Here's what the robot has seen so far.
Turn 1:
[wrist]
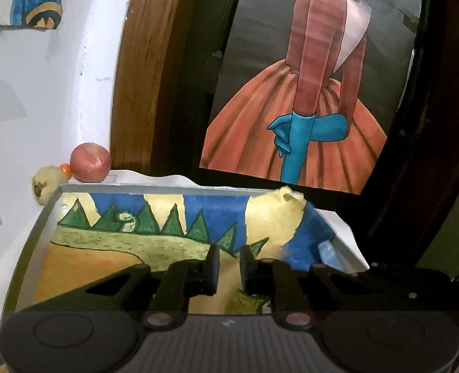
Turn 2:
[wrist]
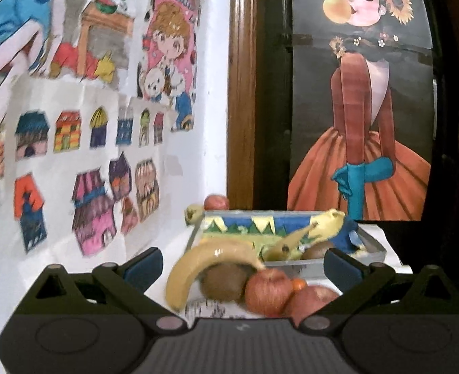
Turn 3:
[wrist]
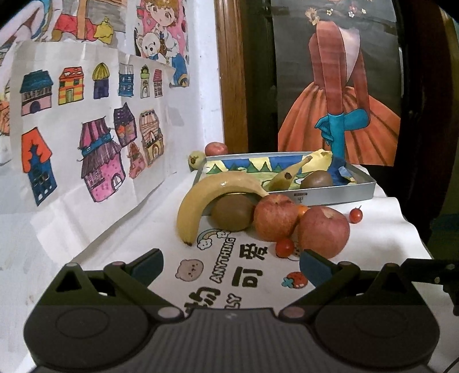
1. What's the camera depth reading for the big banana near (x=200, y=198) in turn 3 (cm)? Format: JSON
{"answer_cm": 30.9}
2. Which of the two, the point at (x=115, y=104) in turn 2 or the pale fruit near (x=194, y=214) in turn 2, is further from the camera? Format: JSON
{"answer": "pale fruit near (x=194, y=214) in turn 2"}
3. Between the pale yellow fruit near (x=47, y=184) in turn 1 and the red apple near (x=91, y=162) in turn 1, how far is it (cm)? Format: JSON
{"answer_cm": 7.9}
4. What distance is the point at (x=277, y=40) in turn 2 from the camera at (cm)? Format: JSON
{"answer_cm": 80.0}
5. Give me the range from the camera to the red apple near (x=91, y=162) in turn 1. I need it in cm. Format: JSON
{"answer_cm": 30.2}
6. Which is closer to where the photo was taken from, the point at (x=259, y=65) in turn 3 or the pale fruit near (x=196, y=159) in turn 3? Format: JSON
{"answer": "pale fruit near (x=196, y=159) in turn 3"}
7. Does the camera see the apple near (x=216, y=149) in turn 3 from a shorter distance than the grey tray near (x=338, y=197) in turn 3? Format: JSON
{"answer": false}
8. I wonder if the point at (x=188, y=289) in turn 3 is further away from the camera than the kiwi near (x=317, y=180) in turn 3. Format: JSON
{"answer": false}
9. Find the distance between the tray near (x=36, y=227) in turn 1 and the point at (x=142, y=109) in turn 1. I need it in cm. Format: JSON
{"answer_cm": 24.7}
